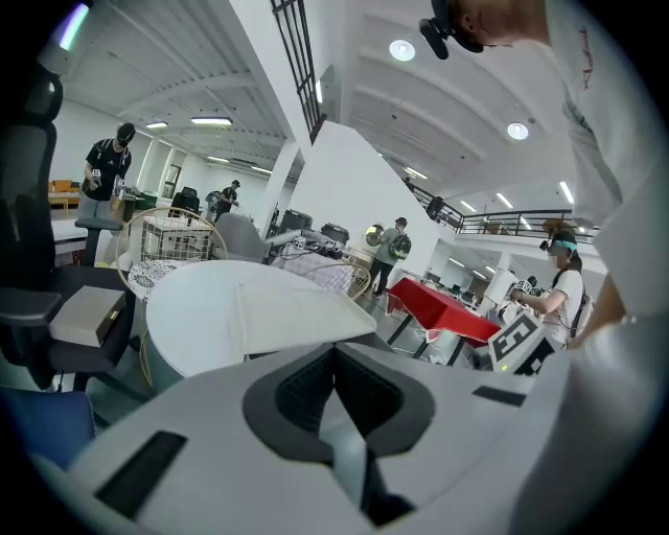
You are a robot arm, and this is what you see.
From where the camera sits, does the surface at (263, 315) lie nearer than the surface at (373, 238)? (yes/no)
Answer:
Yes.
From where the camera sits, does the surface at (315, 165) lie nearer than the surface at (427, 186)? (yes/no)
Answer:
Yes.
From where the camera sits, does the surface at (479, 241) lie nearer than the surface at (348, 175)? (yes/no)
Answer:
No.
